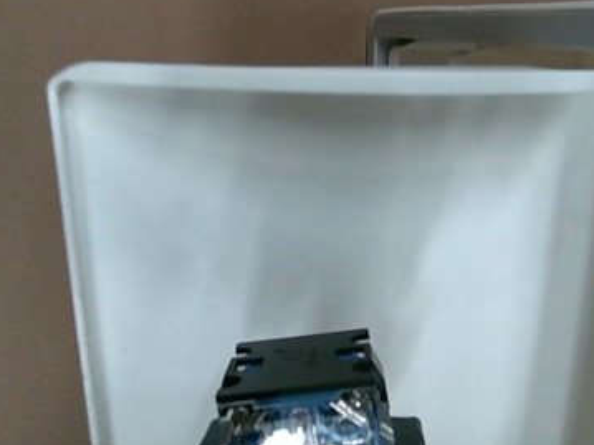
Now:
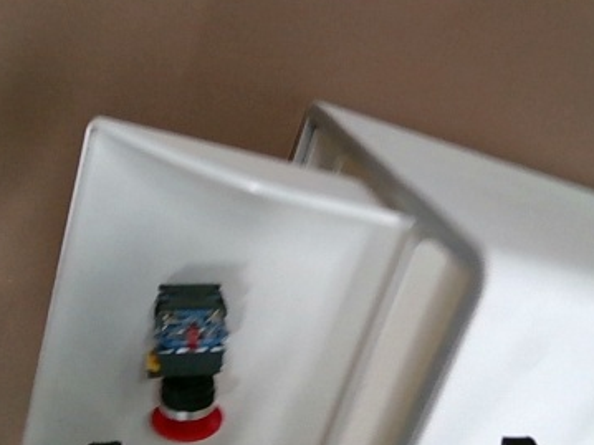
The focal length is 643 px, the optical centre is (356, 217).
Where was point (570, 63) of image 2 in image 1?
out of view
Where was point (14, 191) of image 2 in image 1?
[15, 269]
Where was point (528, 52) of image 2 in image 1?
out of view
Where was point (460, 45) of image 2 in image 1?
out of view
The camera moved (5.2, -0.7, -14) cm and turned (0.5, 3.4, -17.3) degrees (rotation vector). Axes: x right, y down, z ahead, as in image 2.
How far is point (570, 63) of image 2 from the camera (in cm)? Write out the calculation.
Same point in image 1: out of view, so can't triangulate
Depth ≈ 52.5 cm
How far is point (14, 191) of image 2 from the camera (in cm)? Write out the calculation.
Same point in image 1: (15, 269)
Lens distortion: small
Corrected for the turn = (15, 269) rotated by (-0.5, -3.4, 17.3) degrees = (-36, 163)
Disparity in x = -36 - 14 = -50 px
Pixels from centre = -36 - 356 = -392 px
Depth = (focal length × move right - pixels from centre × move ahead) / disparity = (643 × 5.2 - (-392) × (-14)) / (-50) = (3343.6 - 5488) / (-50) = -2144.4 / (-50) = 42.9 cm
